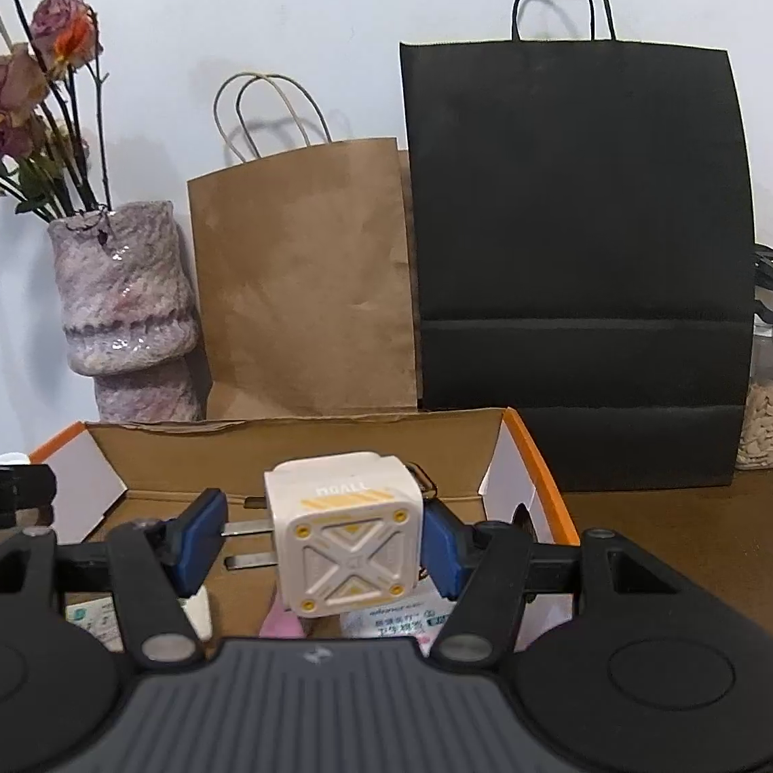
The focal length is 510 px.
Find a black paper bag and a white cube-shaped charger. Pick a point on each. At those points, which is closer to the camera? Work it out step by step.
Black paper bag: at (577, 244), depth ≈ 29.8 cm
White cube-shaped charger: at (344, 533), depth ≈ 12.0 cm
Compare the depths: 12.0 < 29.8
Closer to the camera: white cube-shaped charger
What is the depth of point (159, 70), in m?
0.45
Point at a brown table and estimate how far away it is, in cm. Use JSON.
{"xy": [712, 543], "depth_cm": 24.2}
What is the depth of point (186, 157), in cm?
47.7
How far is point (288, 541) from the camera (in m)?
0.12
